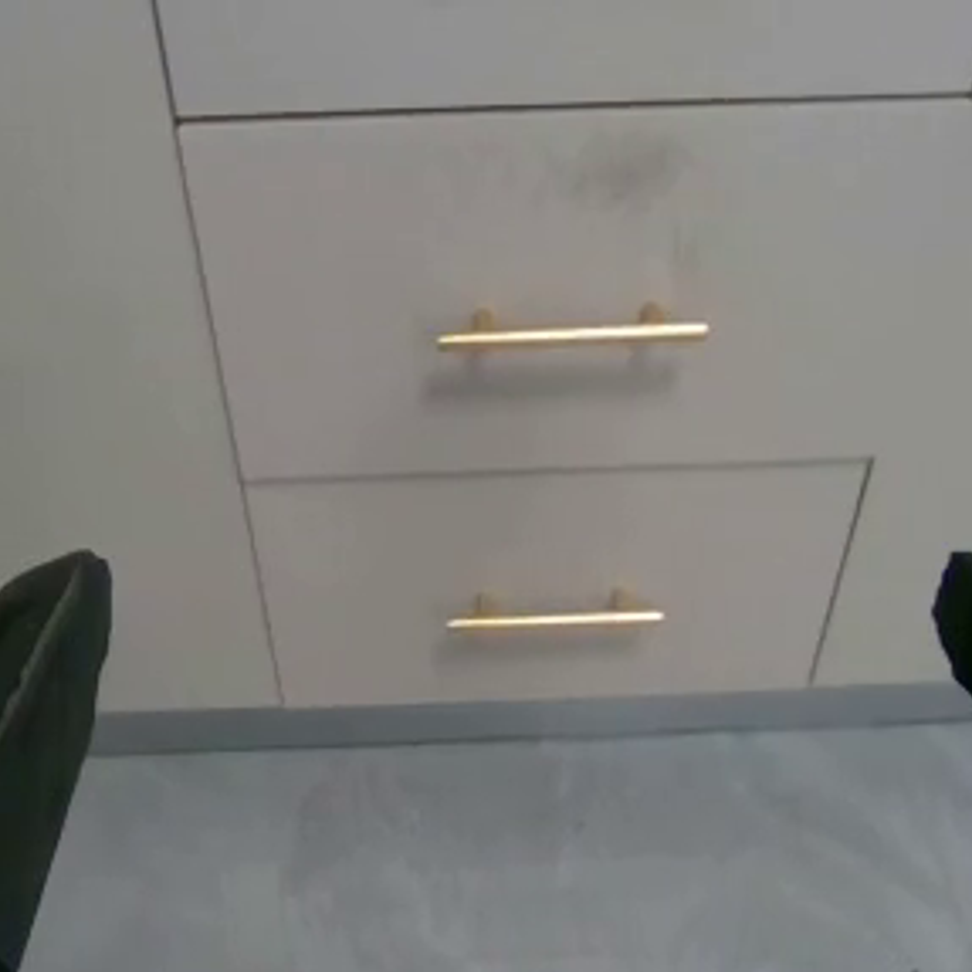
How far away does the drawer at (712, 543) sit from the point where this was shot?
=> 73.2 centimetres.
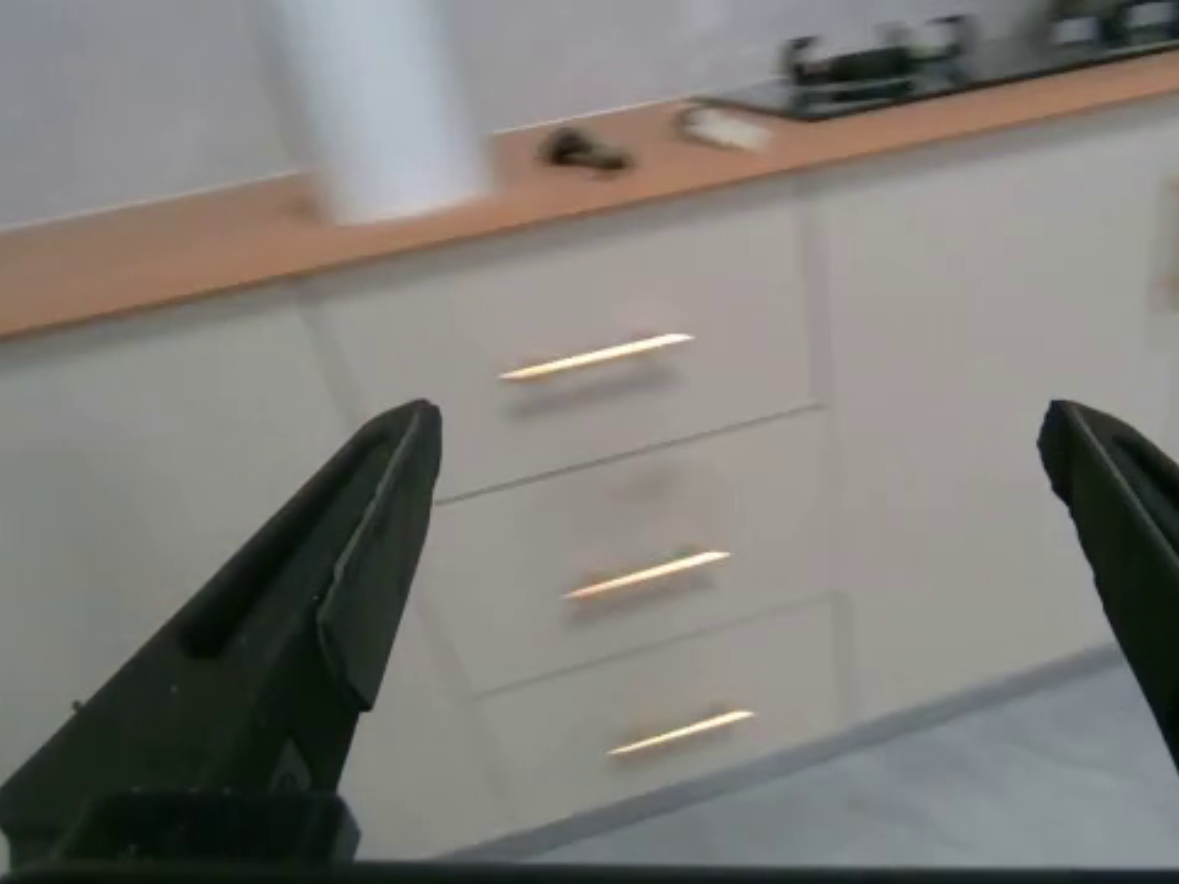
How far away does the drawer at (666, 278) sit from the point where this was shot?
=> 65.3 centimetres.
